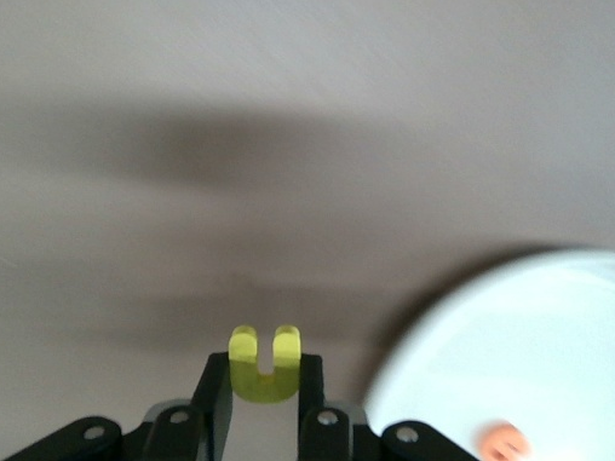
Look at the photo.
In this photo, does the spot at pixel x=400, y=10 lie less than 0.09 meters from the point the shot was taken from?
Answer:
No.
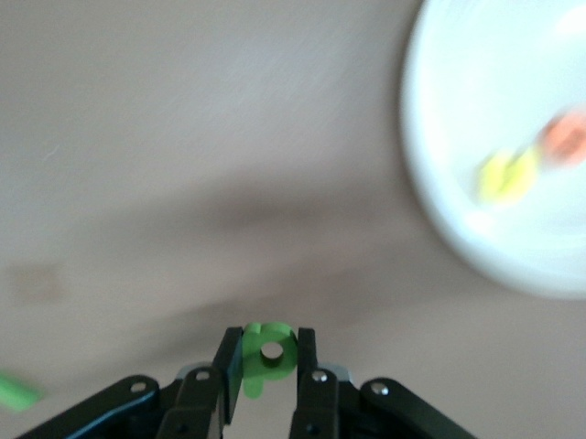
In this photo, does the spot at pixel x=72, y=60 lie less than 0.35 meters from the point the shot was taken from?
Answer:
Yes.
